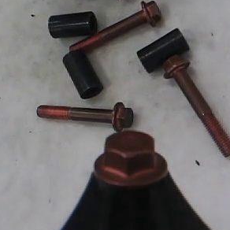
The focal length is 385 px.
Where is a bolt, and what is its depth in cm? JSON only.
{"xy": [130, 160], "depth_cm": 9.5}
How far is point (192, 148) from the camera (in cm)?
25.8
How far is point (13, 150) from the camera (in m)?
0.294
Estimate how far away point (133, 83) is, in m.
0.281
